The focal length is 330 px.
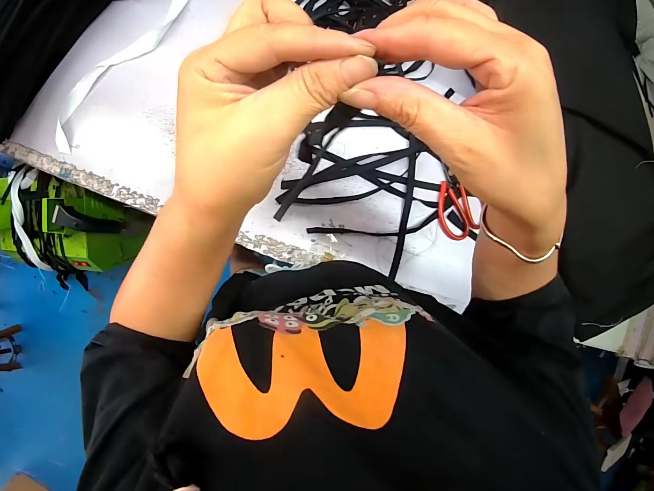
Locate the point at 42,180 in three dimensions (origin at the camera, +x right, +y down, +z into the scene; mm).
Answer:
(-837, -176, 689)

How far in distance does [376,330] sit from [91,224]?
2.417ft

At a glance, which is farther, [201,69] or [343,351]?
[343,351]

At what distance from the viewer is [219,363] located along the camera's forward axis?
20.5cm

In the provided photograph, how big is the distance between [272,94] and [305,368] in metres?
0.164

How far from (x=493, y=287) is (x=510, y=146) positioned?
18.4cm

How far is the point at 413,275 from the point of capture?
21.36 inches

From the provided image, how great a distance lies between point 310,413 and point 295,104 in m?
0.167

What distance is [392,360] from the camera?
0.214 meters

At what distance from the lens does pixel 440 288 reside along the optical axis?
55.4cm

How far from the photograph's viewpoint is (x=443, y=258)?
21.61 inches

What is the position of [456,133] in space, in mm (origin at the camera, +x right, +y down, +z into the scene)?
(55, -45, 124)

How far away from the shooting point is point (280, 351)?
21.2 cm

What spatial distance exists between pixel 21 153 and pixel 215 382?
0.662 meters

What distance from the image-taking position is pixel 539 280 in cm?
24.2

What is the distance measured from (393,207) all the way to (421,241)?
0.075 meters

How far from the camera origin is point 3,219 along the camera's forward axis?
2.088ft

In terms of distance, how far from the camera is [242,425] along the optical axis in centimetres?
17.4

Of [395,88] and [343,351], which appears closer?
[395,88]

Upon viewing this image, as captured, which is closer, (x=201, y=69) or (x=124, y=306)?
(x=201, y=69)

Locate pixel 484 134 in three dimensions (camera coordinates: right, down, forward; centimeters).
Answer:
(6.7, -4.4, 11.9)
